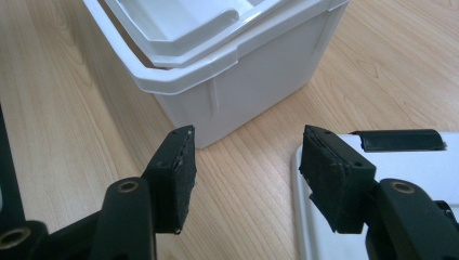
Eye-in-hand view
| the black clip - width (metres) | 0.019 |
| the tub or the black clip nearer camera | tub |
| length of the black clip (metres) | 0.069 |
